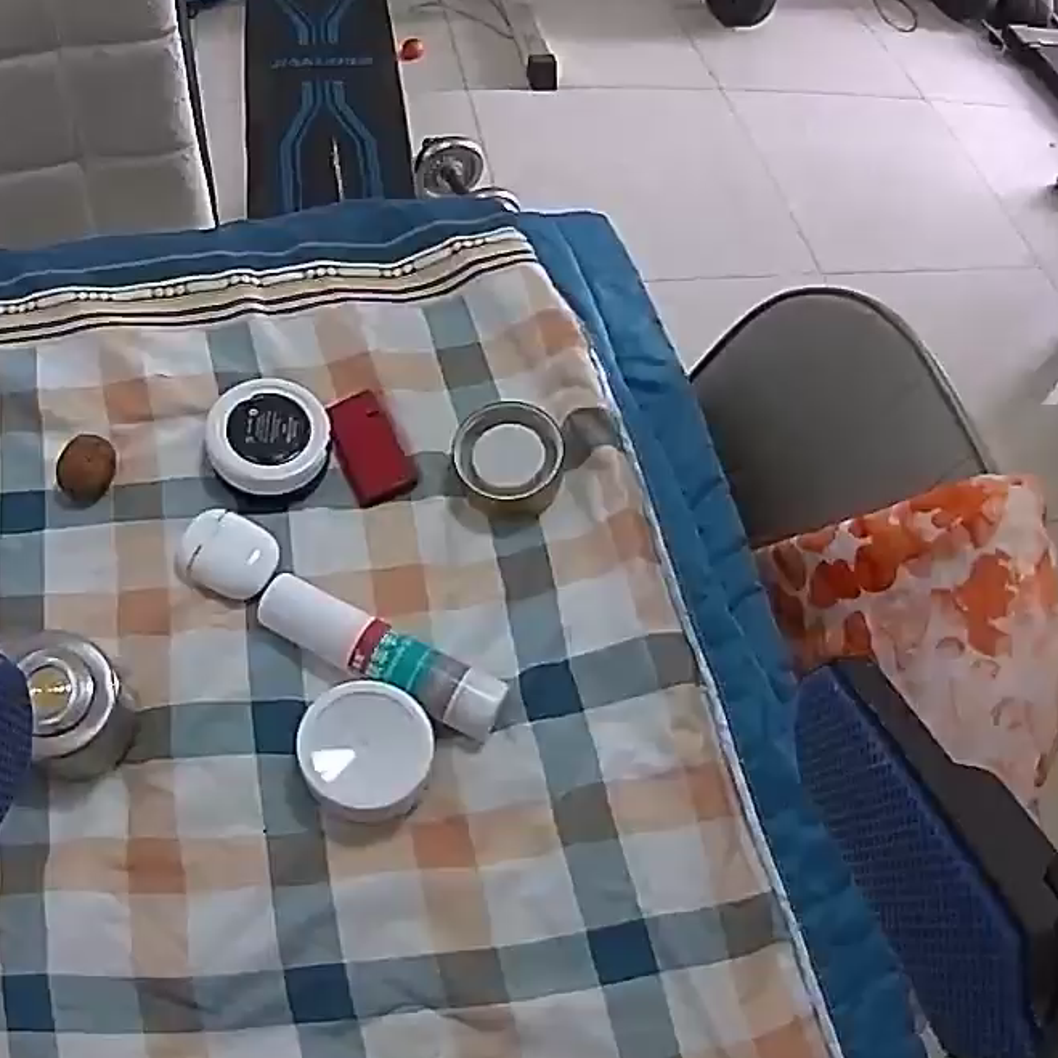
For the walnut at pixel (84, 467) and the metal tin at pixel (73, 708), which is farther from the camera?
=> the walnut
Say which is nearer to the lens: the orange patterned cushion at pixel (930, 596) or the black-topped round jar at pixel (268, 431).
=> the orange patterned cushion
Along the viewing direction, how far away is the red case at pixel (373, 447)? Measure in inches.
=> around 25.5 inches
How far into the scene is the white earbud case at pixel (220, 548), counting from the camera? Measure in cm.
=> around 59.0 centimeters
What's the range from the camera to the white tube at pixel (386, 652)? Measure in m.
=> around 0.549 meters
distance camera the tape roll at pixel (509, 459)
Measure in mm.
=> around 635 millimeters
